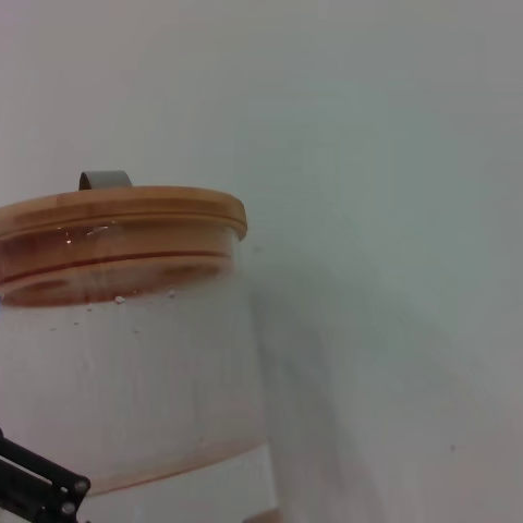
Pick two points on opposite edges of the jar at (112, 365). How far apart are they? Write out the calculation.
Physical size ≈ 13.1 cm
Edges: (97, 190), (123, 487)
Apparent size = sqrt((123 - 97)^2 + (487 - 190)^2) = 298 px
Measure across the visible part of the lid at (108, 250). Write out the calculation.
Physical size ≈ 5.2 cm
Edges: (101, 188), (114, 299)
Apparent size = sqrt((114 - 101)^2 + (299 - 188)^2) = 112 px
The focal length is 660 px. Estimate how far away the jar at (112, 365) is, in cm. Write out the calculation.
Depth = focal length * physical size / apparent size = 660 * 13.1 / 298 = 29.0 cm
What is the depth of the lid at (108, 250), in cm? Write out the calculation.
Depth = focal length * physical size / apparent size = 660 * 5.2 / 112 = 30.6 cm
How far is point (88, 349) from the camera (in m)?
0.306
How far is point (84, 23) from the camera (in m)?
0.544
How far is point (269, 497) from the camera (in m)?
0.336
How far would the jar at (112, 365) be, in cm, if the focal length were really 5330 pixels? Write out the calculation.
Depth = focal length * physical size / apparent size = 5330 * 13.1 / 298 = 234.3 cm
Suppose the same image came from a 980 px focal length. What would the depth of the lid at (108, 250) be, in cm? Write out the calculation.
Depth = focal length * physical size / apparent size = 980 * 5.2 / 112 = 45.5 cm
